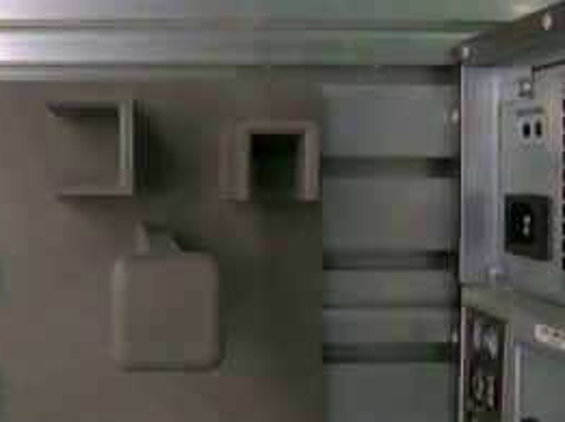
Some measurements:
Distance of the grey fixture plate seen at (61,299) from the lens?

Roughly 13.8 inches.

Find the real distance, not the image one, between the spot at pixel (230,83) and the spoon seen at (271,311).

No spoon in view, so I can't say.

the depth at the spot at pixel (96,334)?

Estimated at 13.9 inches.

